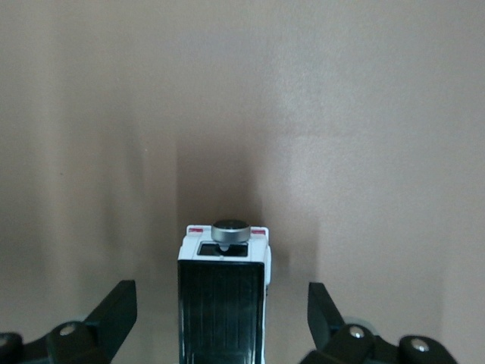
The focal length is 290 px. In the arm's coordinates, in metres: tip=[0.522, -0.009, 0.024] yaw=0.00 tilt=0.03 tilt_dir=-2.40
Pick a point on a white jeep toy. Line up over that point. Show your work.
White jeep toy: pixel (223, 296)
Spot straight below the gripper: (225, 290)
Error right in the image ≈ 0.001 m
Error up in the image ≈ 0.007 m (measured parallel to the ground, though from here the point appears below the landing spot)
Image right, in the arm's axes = (cos(yaw), sin(yaw)) = (cos(0.00), sin(0.00)) = (1.000, 0.000)
Image up, in the arm's axes = (-sin(yaw), cos(yaw)) = (0.000, 1.000)
Move = error right × image right + error up × image up = 0.001 × (1.000, 0.000) + 0.007 × (0.000, 1.000) = (0.001, 0.007) m
New position = tip + move = (0.522, -0.009) + (0.001, 0.007) = (0.523, -0.002) m
Distance to move = √(0.001² + 0.007²) = 0.007 m
Lined up to begin with (within 0.02 m)? 0.007 < 0.02, so yes
